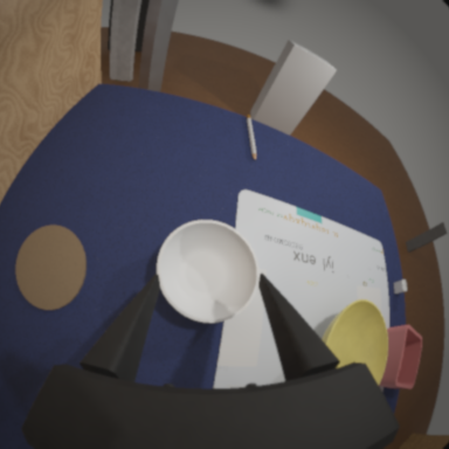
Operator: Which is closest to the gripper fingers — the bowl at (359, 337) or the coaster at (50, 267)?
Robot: The coaster — that one's closer.
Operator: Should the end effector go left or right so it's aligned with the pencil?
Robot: That's right.
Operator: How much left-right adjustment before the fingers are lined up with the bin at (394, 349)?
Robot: Approximately 0.364 metres right.
